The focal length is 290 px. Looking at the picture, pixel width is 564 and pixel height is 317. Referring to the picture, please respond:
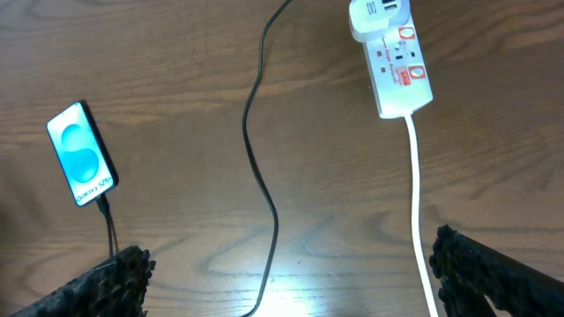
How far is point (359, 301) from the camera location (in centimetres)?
35.3

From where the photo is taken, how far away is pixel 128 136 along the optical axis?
44.0cm

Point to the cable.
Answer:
(259, 177)

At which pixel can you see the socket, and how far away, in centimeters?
(397, 60), 35.8 centimeters

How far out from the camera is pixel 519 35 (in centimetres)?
36.1

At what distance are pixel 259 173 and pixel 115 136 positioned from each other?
0.241m

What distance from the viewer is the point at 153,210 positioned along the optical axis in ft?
1.369

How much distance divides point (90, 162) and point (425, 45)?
1.682ft

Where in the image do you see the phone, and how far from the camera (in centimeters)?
[80, 153], 44.0 centimeters

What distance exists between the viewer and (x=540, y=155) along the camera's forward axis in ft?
1.111

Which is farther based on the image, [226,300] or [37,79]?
[37,79]

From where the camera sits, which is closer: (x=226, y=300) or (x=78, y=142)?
(x=226, y=300)

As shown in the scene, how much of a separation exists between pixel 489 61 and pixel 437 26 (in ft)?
0.259

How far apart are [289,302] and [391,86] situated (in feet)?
0.997

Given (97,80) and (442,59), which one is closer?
(442,59)

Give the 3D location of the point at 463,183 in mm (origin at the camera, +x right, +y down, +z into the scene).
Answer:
(226, 33, 349)

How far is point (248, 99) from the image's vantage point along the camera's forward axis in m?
0.409

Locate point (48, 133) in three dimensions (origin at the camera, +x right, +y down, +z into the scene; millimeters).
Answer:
(-382, -39, 467)

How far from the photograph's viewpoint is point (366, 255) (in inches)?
14.10

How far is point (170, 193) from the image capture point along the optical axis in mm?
416
